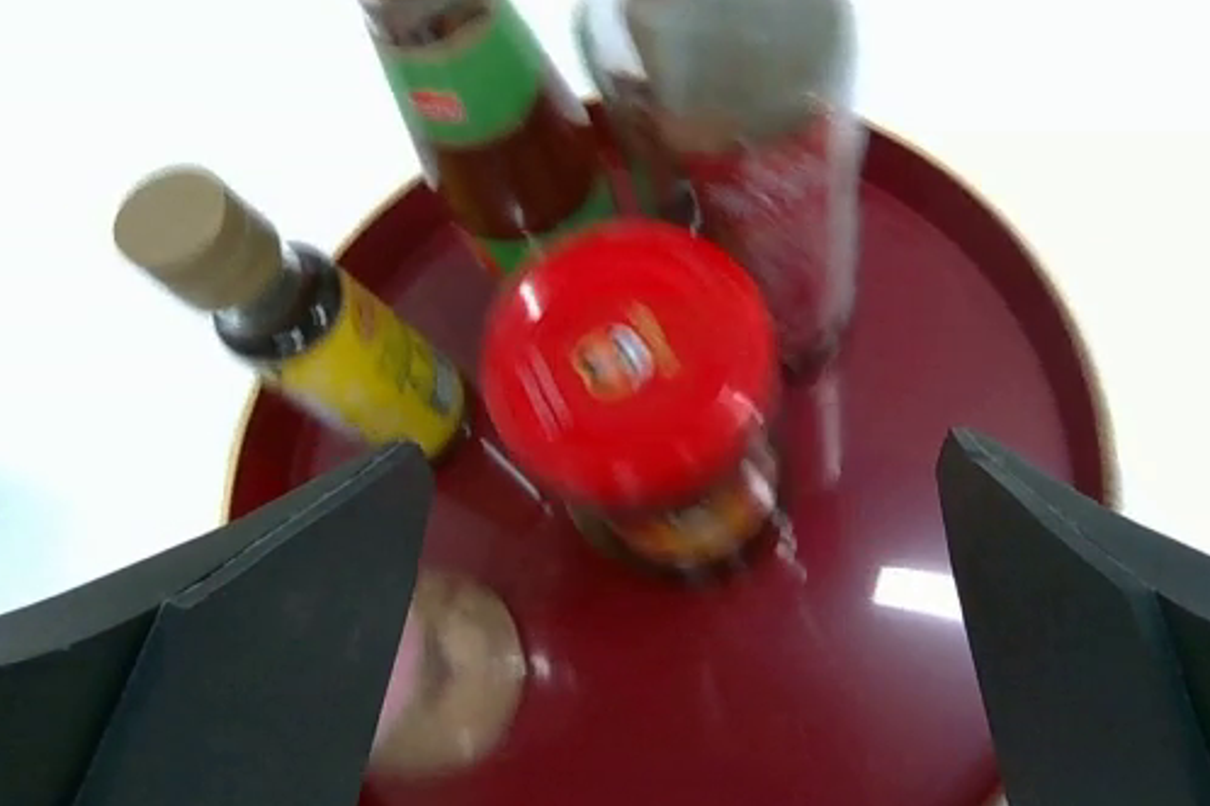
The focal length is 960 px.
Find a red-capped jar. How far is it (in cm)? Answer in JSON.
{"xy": [630, 362], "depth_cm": 20.7}
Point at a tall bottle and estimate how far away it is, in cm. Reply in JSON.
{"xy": [717, 15], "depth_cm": 20.7}
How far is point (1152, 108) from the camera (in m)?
0.384
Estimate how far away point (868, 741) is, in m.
0.297
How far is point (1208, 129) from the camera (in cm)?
37.8
